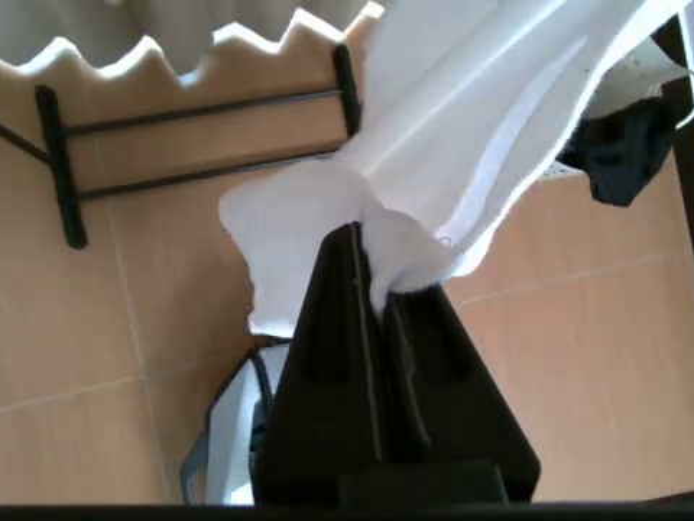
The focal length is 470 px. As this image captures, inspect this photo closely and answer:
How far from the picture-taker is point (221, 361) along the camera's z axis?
1197mm

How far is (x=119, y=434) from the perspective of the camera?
1.138m

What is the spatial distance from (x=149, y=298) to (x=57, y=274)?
0.742 feet

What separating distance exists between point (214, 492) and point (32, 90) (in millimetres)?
1036

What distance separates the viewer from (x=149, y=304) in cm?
116.9

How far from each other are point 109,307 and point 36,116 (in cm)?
50.0

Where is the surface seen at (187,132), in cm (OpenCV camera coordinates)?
(-41.1, -33.0, 119.7)

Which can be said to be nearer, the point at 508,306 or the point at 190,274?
the point at 190,274

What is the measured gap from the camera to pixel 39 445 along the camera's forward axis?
1098 mm

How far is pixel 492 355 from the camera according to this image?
134.4 cm

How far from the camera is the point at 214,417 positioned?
95.5cm

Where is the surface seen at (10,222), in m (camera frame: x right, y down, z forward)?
(-0.815, -0.093, 1.109)

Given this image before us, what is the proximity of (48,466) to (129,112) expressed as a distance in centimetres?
88.9

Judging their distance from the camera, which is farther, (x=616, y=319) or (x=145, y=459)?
(x=616, y=319)

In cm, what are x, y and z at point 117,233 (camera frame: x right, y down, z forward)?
(-57.4, -6.7, 116.0)

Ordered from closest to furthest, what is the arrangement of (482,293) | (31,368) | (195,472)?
(195,472), (31,368), (482,293)

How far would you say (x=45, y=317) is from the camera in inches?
43.93

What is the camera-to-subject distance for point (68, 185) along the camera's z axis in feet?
3.643

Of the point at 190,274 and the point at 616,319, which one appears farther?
the point at 616,319

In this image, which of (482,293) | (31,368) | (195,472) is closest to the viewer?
(195,472)

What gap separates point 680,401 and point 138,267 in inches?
63.91

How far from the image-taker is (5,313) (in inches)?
43.19

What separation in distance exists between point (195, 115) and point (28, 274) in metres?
0.567
